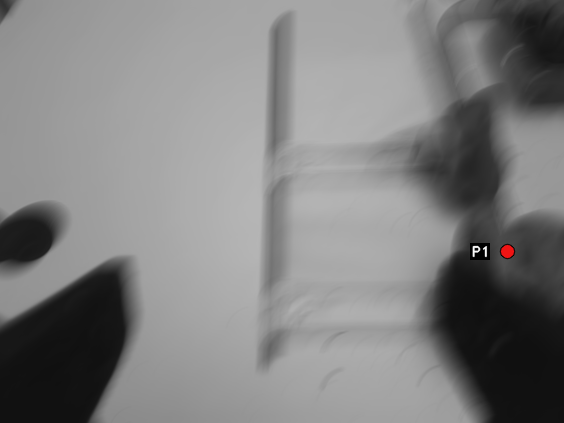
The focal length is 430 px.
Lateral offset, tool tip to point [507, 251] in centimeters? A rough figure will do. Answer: right 13 centimetres
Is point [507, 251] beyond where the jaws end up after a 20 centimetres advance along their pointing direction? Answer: no
